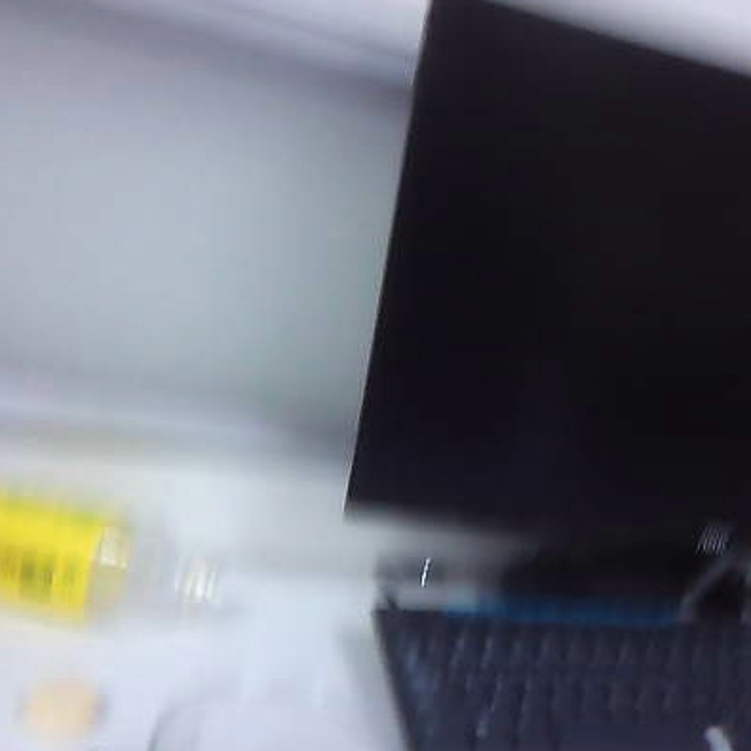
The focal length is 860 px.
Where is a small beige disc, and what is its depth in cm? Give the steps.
Pixel: (63, 710)
Endpoints: (62, 679), (62, 738)
Size in pixels = 738 - 679 = 59 px
Real size ≈ 3.0 cm
Depth = focal length × real size / size in pixels = 860 × 3.0 / 59 = 43.7 cm
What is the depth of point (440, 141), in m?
0.502
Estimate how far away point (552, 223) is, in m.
0.534
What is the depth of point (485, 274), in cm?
53.2
